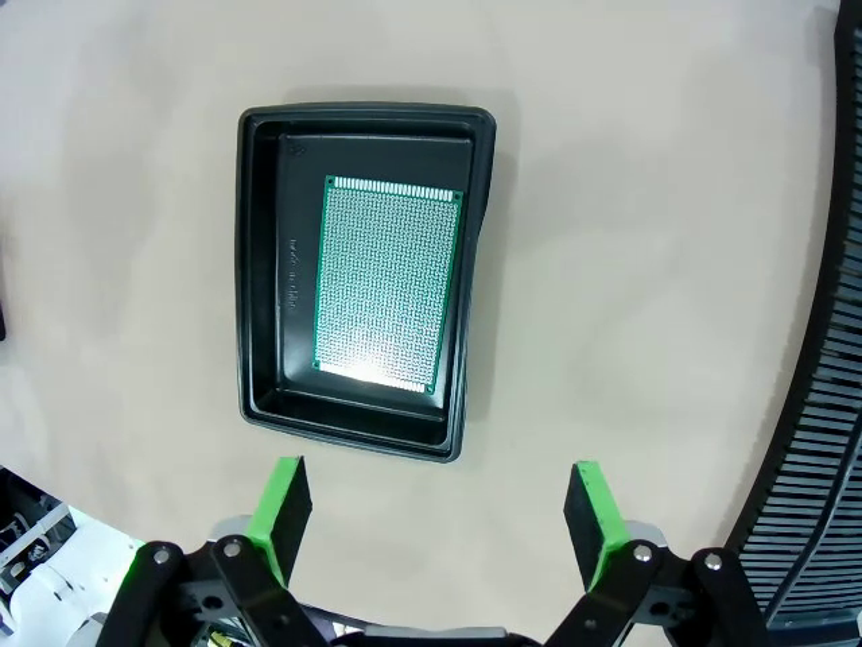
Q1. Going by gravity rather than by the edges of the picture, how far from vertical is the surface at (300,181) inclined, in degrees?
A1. 89

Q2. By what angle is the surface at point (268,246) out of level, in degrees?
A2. 82

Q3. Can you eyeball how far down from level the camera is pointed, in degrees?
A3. 70

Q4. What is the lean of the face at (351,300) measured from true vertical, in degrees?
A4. 89

